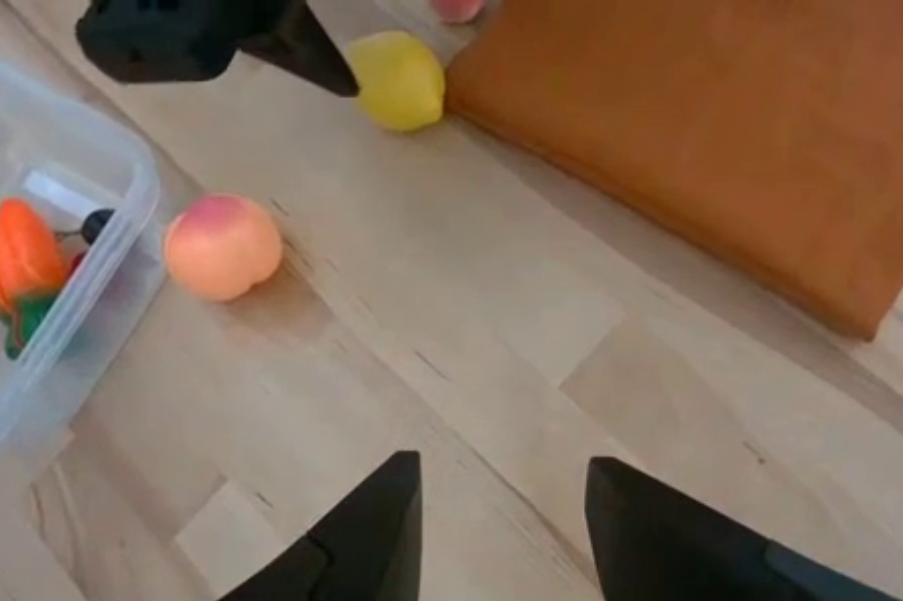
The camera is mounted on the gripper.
1. Which side of the yellow lemon located at (392, 61) would I tap, right or left as seen in the image, to move it closer to the peach-pink ball located at (222, 236)?
A) left B) right
B
2. If you crop this photo from the top edge downward, is the yellow lemon located at (392, 61) the last of the two to be cut away, compared with the peach-pink ball located at (222, 236)?
A) no B) yes
A
3. For a loop over y counting down from height-1 in top-left-origin pixel coordinates, which is reached first, the peach-pink ball located at (222, 236) or the yellow lemon located at (392, 61)?
A) the peach-pink ball B) the yellow lemon
A
4. If this shot were displayed unmirrored, unlike a selfie preview, is the peach-pink ball located at (222, 236) on the right or left of the yellow lemon located at (392, 61)?
A) left B) right
A
